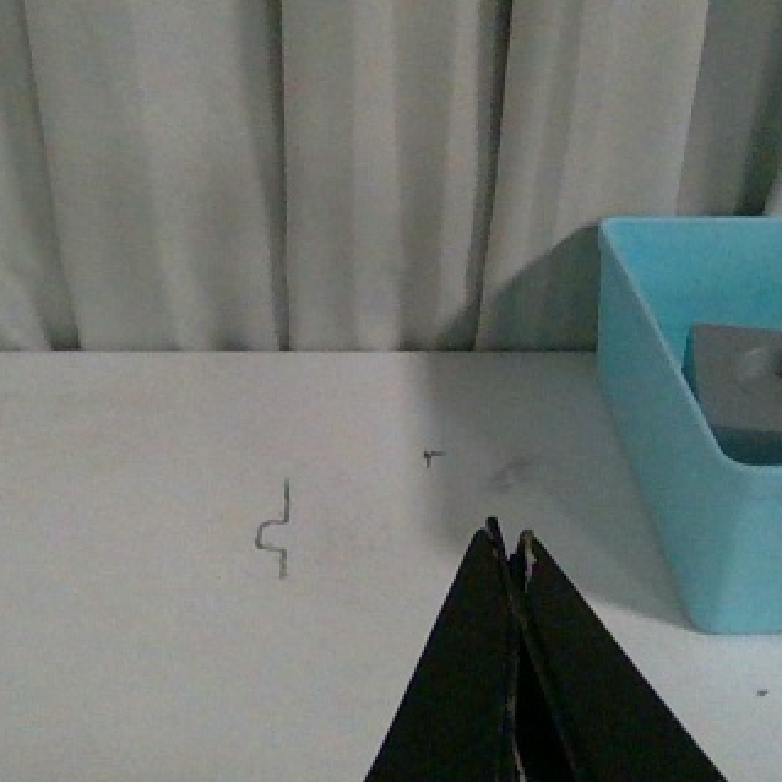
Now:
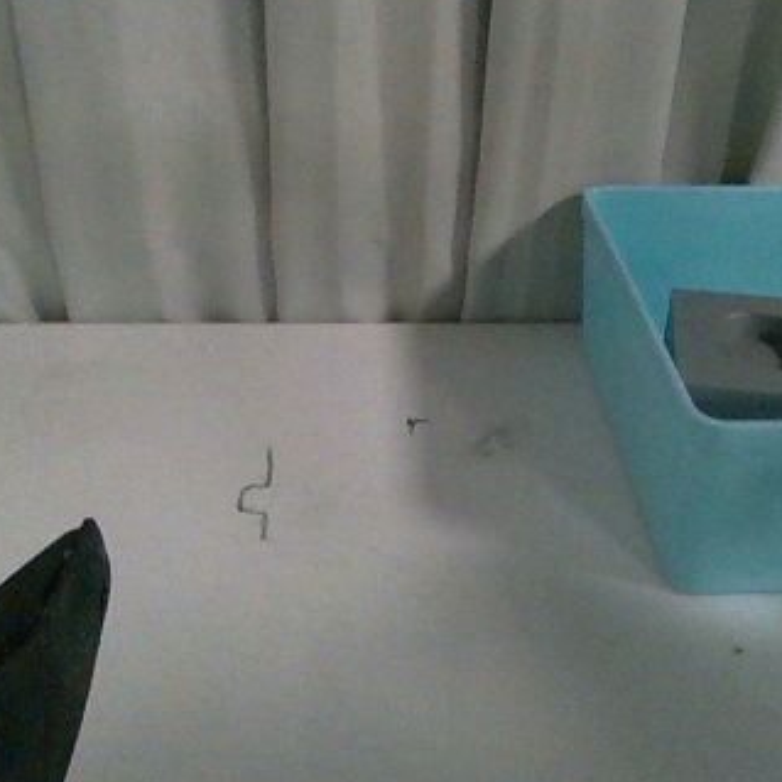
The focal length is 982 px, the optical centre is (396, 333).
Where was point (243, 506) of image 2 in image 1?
[262, 542]
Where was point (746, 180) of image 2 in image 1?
[763, 207]
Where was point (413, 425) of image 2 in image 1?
[429, 458]
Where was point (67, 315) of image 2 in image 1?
[78, 342]
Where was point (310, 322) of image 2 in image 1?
[324, 350]
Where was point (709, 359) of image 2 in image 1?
[731, 397]
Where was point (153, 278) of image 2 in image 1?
[166, 306]
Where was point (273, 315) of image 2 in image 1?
[286, 343]
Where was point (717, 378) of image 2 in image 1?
[739, 418]
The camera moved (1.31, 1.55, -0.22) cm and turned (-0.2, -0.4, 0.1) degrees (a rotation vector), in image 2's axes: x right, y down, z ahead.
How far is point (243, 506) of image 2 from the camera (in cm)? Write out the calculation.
Same point in image 1: (262, 542)
Lens distortion: small
Corrected for the turn = (262, 542) rotated by (0.2, 0.4, -0.1) degrees = (269, 538)
Parallax in y = 538 - 506 = 32 px
Pixels from centre = 538 - 333 = 205 px
Depth = (focal length · move down - pixels from centre · move ahead) / parallax = (982 · 1.55 - 205 · (-0.22)) / 32 = (1522.1 - (-45.1)) / 32 = 1567.2 / 32 = 49.0 cm
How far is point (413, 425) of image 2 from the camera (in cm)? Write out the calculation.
Same point in image 1: (429, 458)
Lens distortion: small
Corrected for the turn = (429, 458) rotated by (0.2, 0.4, -0.1) degrees = (436, 454)
Parallax in y = 454 - 425 = 29 px
Pixels from centre = 454 - 333 = 121 px
Depth = (focal length · move down - pixels from centre · move ahead) / parallax = (982 · 1.55 - 121 · (-0.22)) / 29 = (1522.1 - (-26.62)) / 29 = 1548.72 / 29 = 53.4 cm
